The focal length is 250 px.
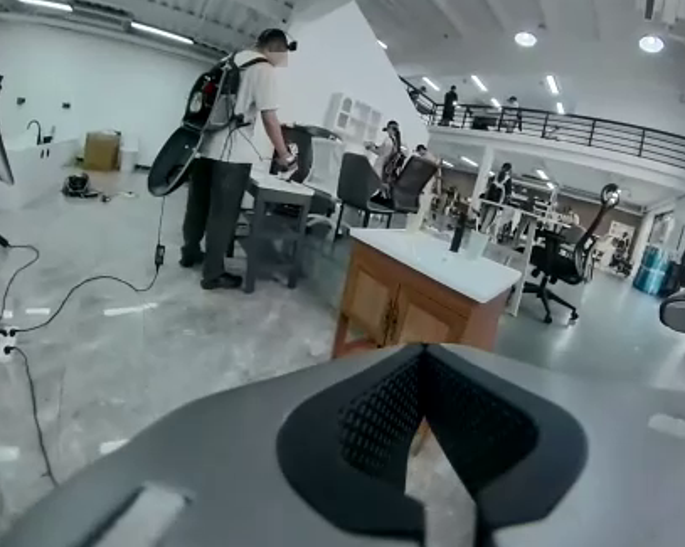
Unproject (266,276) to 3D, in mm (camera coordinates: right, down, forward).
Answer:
(-601, 34, 2108)

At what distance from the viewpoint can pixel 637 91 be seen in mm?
2197

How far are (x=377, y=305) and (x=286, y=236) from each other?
106.1cm

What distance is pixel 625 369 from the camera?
0.941 m

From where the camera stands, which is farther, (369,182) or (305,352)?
(369,182)

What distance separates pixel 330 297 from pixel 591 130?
6598 millimetres

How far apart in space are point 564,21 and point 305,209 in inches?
282.55

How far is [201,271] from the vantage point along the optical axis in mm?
1952

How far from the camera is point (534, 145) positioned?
435.7cm

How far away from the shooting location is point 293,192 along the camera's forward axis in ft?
5.438

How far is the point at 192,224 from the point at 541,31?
797.3 centimetres

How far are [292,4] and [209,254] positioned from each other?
310.9cm

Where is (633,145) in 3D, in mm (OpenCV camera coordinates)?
(6146, -2591, 2676)

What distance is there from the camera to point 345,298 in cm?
111.1

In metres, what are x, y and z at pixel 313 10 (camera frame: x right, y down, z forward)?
(-0.527, -2.684, 1.917)

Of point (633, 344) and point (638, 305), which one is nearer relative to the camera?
point (633, 344)

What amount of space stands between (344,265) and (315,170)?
1.009 metres

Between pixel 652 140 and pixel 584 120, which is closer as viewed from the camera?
pixel 652 140

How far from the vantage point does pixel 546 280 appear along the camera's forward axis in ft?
5.281

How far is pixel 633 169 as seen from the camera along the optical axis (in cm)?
273.7

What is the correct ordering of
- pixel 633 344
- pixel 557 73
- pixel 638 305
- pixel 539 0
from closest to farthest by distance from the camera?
1. pixel 633 344
2. pixel 638 305
3. pixel 539 0
4. pixel 557 73

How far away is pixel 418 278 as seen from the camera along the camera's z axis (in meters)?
0.783

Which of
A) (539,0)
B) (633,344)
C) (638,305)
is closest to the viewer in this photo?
(633,344)
